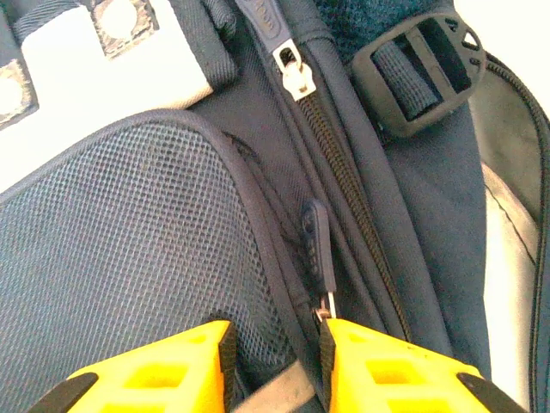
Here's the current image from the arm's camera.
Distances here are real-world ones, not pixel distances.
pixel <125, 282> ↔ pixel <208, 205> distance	36 mm.
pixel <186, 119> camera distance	102 mm.
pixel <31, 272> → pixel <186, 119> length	73 mm.
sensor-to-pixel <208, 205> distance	100 mm.
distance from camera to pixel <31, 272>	111 mm.
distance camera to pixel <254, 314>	94 mm.
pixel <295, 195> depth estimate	110 mm.
